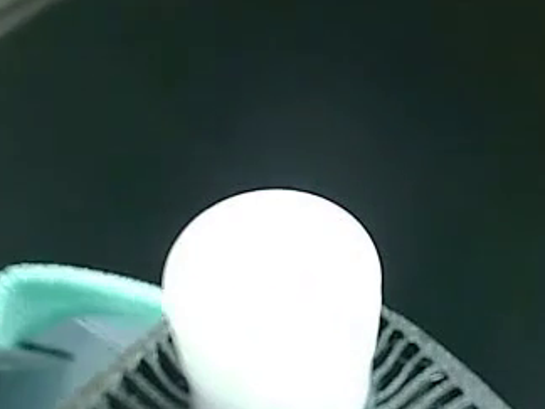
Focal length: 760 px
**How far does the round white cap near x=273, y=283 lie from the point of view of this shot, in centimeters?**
9.2 centimeters

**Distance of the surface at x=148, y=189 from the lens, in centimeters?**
48.8 centimeters

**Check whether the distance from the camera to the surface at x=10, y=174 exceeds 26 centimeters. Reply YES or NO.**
YES

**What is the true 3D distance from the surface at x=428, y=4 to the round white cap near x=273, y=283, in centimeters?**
48.9 centimeters

